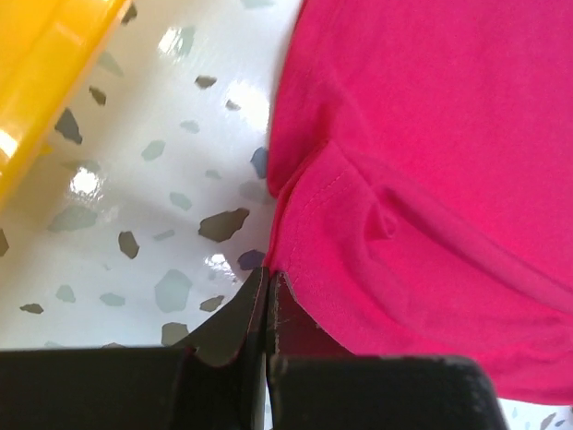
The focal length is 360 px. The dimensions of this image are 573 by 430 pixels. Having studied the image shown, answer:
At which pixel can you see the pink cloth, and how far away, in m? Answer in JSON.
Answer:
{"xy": [433, 160], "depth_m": 0.204}

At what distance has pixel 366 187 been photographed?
0.19 metres

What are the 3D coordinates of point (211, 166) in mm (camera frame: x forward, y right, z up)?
(172, -36, 23)

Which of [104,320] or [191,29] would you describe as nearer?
[191,29]

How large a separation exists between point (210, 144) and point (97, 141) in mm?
48

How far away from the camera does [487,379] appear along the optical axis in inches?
1.31

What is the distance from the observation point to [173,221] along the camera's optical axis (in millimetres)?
173

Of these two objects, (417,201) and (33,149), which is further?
(417,201)

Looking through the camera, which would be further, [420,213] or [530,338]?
[530,338]

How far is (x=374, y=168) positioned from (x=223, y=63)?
0.09 metres

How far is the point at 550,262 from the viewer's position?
9.94 inches

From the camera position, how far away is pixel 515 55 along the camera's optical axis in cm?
20.4

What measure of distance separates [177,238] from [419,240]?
0.14 metres

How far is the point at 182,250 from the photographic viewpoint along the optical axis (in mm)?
178

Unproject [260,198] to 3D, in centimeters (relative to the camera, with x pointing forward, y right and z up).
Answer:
(18.3, -1.3, 0.8)

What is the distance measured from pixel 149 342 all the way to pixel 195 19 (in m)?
0.16

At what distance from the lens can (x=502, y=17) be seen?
195 mm

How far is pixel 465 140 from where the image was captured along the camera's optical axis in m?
0.21
